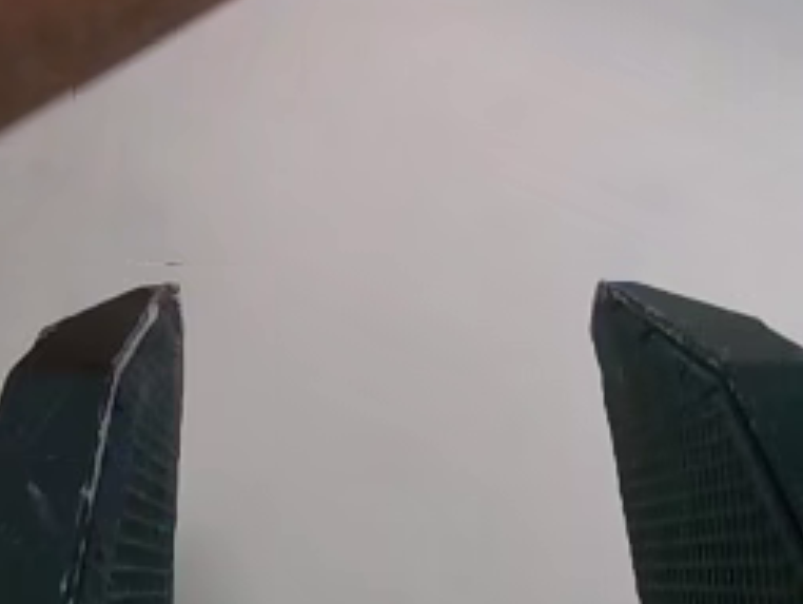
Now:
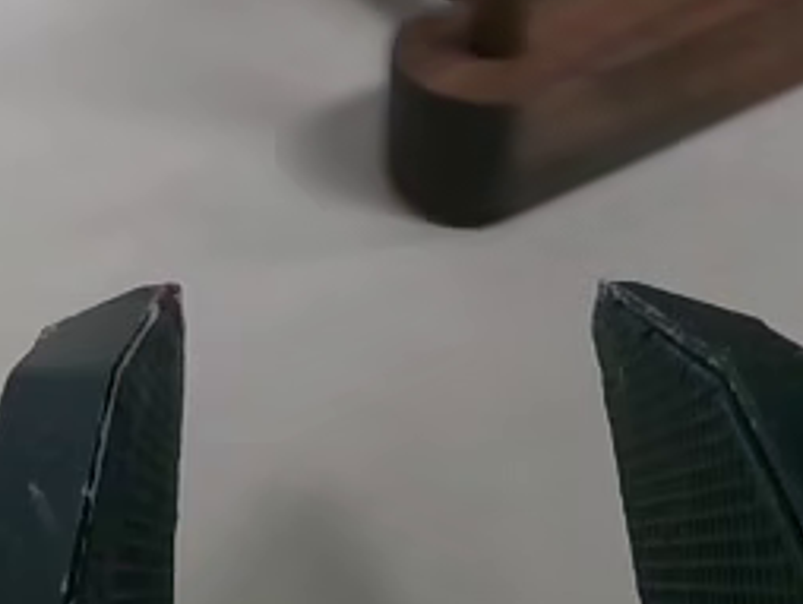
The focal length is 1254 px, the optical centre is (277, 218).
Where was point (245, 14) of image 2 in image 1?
out of view
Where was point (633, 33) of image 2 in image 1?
out of view
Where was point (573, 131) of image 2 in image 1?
out of view
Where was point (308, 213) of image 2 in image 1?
out of view
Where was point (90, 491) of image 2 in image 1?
on the gripper
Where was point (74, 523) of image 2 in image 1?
on the gripper
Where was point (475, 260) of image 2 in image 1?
out of view
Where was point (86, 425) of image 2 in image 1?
on the gripper
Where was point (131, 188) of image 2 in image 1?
out of view
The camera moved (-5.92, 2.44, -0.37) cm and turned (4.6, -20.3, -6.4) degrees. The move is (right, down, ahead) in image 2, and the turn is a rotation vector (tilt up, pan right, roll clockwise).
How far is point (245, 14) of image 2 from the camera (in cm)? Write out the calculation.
Match in image 1: out of view, so can't triangulate
Estimated depth ≈ 21.9 cm
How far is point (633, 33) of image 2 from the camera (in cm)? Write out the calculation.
Match in image 1: out of view, so can't triangulate
Estimated depth ≈ 17.2 cm
